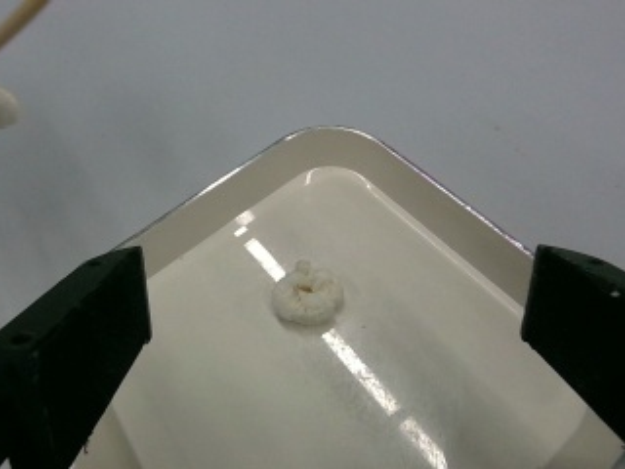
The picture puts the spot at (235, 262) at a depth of 0.167 m.
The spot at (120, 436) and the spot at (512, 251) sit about 0.143 m from each other.
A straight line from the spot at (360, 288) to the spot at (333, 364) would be 0.030 m long.
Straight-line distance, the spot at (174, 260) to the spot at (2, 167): 0.122 m.
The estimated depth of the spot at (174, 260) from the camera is 0.170 m.
